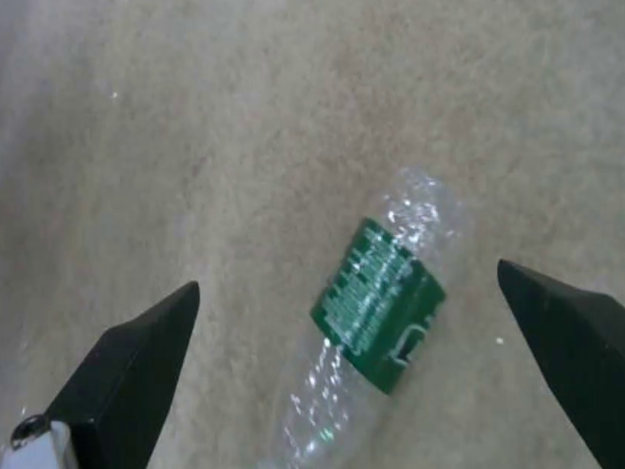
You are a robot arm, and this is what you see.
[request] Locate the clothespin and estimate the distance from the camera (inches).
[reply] I don't see any clothespin in this image.
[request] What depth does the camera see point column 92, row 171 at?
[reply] It's about 14.1 inches away.
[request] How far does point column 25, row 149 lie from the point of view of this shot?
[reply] 15.4 inches.
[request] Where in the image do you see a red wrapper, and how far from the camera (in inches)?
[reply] There isn't a red wrapper in this view.
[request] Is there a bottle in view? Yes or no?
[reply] yes
